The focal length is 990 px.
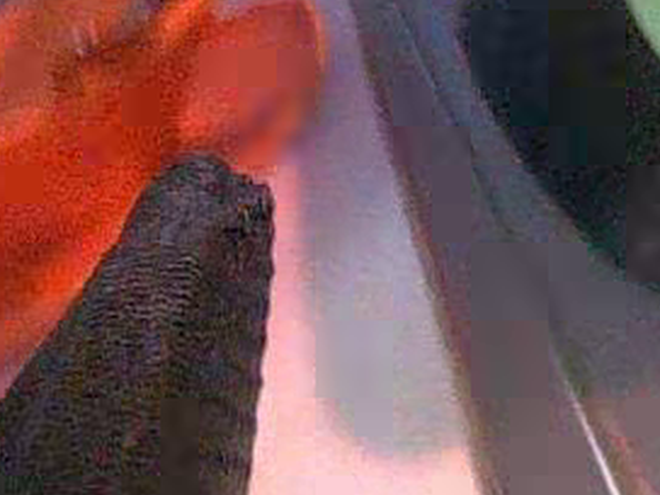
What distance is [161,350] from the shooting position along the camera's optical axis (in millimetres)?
72

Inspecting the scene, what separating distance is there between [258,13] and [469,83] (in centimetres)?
11.9

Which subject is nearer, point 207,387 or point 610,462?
point 207,387

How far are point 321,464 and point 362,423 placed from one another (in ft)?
0.04

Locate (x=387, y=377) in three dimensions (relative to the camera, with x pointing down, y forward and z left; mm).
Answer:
(30, 235, -14)

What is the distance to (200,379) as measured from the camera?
0.08 m

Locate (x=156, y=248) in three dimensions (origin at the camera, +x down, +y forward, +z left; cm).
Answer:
(0.0, 8.2, 1.4)

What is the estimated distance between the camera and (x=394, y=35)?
0.40 meters

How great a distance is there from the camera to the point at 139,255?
8.1 centimetres

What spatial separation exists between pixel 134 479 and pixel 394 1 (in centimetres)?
38.6

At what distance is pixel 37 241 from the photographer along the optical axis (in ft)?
1.18

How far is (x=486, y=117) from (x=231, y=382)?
24.4cm

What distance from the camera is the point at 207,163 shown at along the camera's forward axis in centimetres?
10.0

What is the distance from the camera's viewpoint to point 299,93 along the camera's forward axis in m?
0.37

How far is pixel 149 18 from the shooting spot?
323mm

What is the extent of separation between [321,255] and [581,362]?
0.11 meters

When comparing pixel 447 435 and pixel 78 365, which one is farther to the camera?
pixel 447 435

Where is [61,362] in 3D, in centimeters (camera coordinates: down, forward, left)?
(0.8, 7.2, 1.9)

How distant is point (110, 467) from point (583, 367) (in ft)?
0.51

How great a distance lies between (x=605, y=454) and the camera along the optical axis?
18.5cm

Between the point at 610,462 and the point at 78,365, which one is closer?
the point at 78,365
